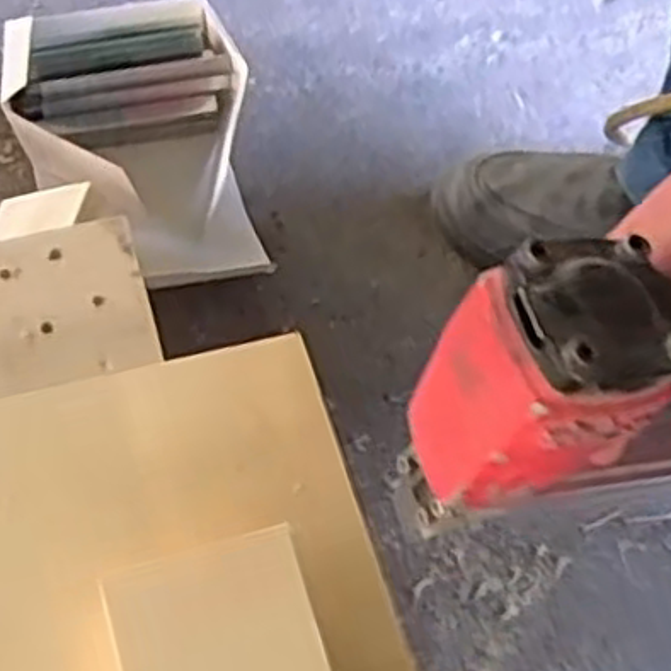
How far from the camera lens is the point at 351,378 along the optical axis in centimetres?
59.5

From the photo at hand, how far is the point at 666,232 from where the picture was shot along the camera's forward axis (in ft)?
1.034

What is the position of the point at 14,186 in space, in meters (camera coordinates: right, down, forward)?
(-0.198, -0.092, 0.639)

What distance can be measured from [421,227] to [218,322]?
5.65 inches

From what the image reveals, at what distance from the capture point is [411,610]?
0.553 metres

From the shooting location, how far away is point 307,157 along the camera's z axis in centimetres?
68.3

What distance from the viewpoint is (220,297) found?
0.597 meters

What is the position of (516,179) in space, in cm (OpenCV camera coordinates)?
(10.3, -9.0, 62.0)

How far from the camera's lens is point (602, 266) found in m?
0.296

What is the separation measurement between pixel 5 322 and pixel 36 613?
0.141 meters

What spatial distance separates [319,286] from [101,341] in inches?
6.50

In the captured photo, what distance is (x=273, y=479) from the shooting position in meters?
0.439

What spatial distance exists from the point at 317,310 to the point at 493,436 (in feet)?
1.004

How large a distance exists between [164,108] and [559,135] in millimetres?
261

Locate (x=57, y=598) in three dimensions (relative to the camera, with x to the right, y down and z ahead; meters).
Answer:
(-0.108, 0.102, 0.408)

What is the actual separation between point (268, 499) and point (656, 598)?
0.251 metres

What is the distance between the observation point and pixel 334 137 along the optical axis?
2.281 ft

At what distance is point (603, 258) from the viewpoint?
298 millimetres
